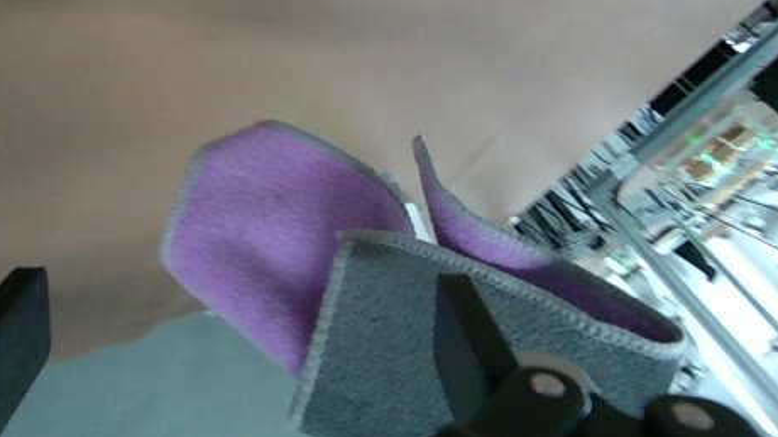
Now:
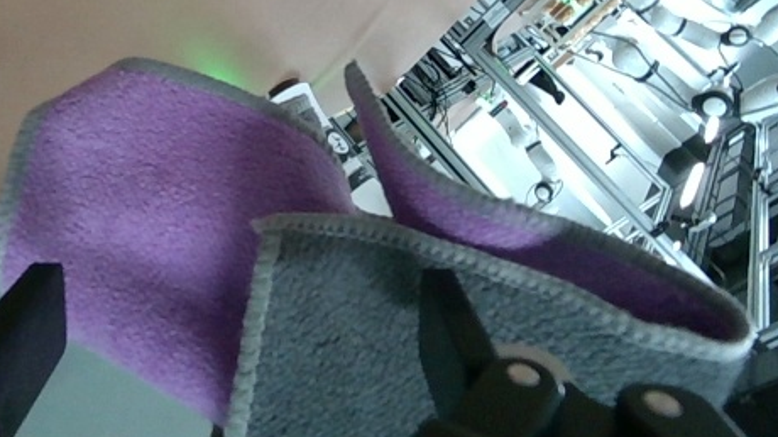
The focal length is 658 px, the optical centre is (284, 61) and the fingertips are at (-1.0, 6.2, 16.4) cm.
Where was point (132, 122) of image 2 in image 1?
[265, 161]
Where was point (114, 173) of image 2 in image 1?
[248, 193]
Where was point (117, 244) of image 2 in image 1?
[245, 241]
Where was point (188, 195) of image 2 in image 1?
[296, 215]
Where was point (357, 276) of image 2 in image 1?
[403, 275]
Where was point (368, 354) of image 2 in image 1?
[406, 332]
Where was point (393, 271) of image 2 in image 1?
[429, 276]
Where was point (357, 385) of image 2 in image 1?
[397, 353]
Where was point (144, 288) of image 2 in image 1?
[259, 273]
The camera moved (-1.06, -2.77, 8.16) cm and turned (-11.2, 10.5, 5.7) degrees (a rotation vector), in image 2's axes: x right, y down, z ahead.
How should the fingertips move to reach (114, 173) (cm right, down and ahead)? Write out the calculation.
In image 1: (248, 193)
Lens distortion: small
With the camera's turn undone = (248, 193) rotated by (11.2, -10.5, -5.7) degrees = (133, 73)
Shift in y = 73 - 173 = -100 px
Pixels from centre = 73 - 61 = 12 px
Depth = (focal length · move down - pixels from centre · move ahead) / shift = (658 · (-2.77) - 12 · 8.16) / (-100) = (-1822.66 - 97.92) / (-100) = -1920.58 / (-100) = 19.2 cm
Right of the camera = (x - centre x) · depth / focal length = (114 - 284) · 19.2 / 658 = -5.0 cm
Down from the camera = (y - centre y) · depth / focal length = (173 - 61) · 19.2 / 658 = 3.3 cm
Offset = (right, down, depth) - fingertips = (-5.0, 3.3, 19.2) - (-1.0, 6.2, 16.4) = (-4.0, -2.9, 2.8) cm
Between the fingers? no
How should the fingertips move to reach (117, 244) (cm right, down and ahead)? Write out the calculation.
In image 1: (245, 241)
Lens distortion: small
With the camera's turn undone = (245, 241) rotated by (11.2, -10.5, -5.7) degrees = (136, 120)
Shift in y = 120 - 244 = -124 px
Pixels from centre = 120 - 61 = 59 px
Depth = (focal length · move down - pixels from centre · move ahead) / shift = (658 · (-2.77) - 59 · 8.16) / (-124) = (-1822.66 - 481.44) / (-124) = -2304.1 / (-124) = 18.6 cm
Right of the camera = (x - centre x) · depth / focal length = (117 - 284) · 18.6 / 658 = -4.7 cm
Down from the camera = (y - centre y) · depth / focal length = (244 - 61) · 18.6 / 658 = 5.2 cm
Offset = (right, down, depth) - fingertips = (-4.7, 5.2, 18.6) - (-1.0, 6.2, 16.4) = (-3.7, -1.0, 2.2) cm
Between the fingers? no
